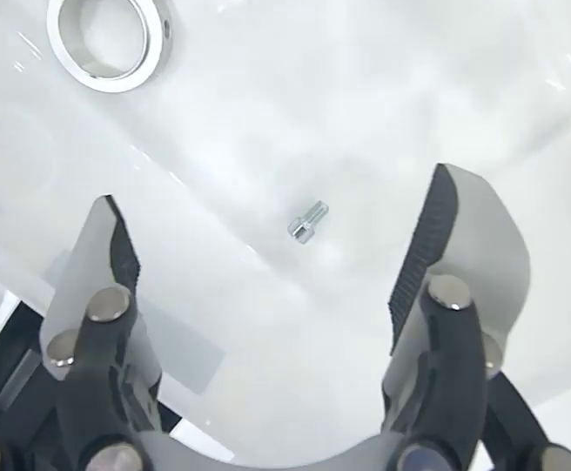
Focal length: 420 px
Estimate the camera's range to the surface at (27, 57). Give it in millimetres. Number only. 182
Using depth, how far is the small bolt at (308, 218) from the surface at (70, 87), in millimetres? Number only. 131
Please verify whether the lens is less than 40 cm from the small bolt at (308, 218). Yes
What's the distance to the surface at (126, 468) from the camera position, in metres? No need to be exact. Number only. 0.06
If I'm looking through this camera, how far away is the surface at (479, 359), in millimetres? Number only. 76
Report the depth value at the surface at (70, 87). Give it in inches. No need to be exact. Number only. 7
